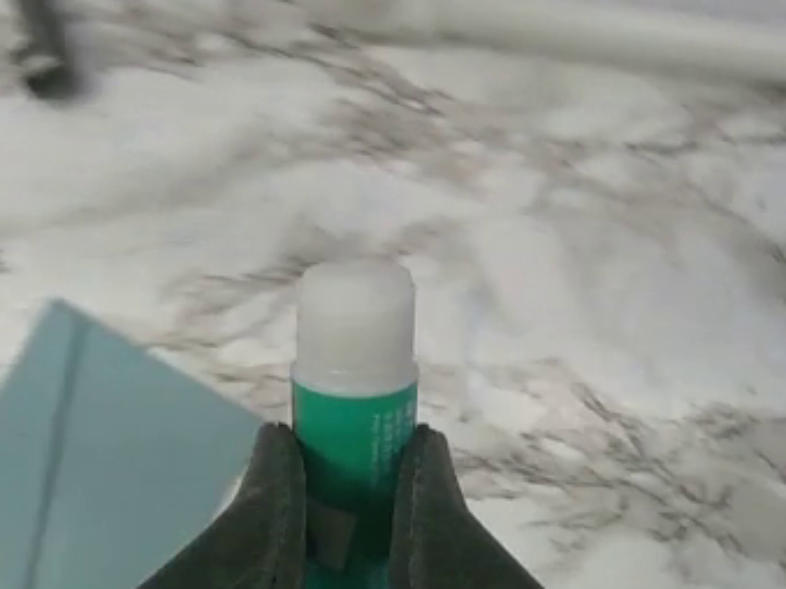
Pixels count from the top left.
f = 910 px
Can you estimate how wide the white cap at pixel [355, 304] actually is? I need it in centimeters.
1.7cm

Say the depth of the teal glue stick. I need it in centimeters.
12.8cm

